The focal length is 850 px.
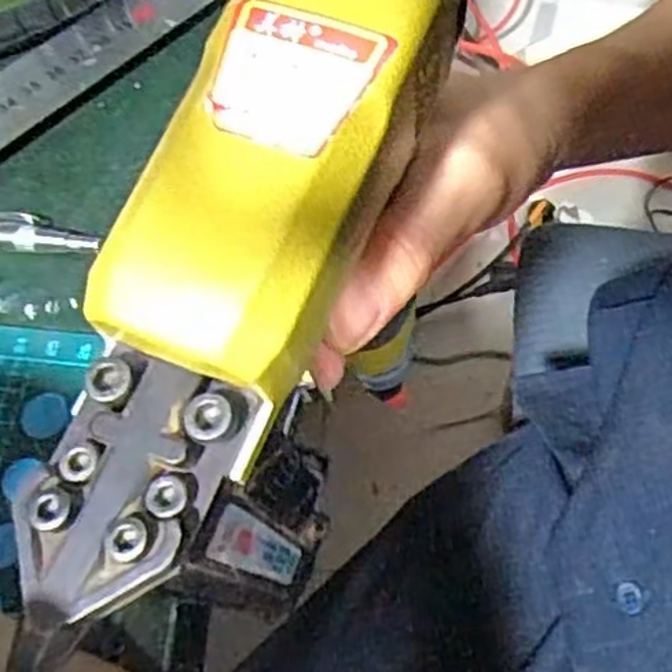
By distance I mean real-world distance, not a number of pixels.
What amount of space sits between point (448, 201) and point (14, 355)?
152 mm

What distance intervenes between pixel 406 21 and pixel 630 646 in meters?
0.272

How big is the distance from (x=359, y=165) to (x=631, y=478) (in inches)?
9.43

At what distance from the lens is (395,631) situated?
1.336ft

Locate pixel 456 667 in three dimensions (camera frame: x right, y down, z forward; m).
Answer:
(0.055, 0.147, 0.396)

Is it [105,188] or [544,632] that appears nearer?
[105,188]

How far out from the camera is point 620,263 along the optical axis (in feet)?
1.930

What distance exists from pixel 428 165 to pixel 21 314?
15.1cm

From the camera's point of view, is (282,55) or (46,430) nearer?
(282,55)

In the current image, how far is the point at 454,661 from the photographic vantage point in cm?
39.7

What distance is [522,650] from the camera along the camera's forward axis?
38.7 cm

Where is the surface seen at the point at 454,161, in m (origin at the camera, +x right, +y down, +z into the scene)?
(0.029, -0.043, 0.201)

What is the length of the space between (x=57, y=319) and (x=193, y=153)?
0.500 ft

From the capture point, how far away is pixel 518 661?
387 mm

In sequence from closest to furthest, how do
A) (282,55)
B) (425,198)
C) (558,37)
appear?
(282,55) < (425,198) < (558,37)

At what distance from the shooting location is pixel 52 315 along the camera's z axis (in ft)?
0.928

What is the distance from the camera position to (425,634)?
40.4 centimetres

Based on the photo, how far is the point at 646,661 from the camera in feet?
1.078

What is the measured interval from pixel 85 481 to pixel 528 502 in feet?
0.955

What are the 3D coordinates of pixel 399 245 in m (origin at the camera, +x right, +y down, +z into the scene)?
(0.014, -0.020, 0.187)

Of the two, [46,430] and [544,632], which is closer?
[46,430]

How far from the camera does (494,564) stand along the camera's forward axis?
0.405m

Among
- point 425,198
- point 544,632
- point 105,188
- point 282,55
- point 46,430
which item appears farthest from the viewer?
point 544,632
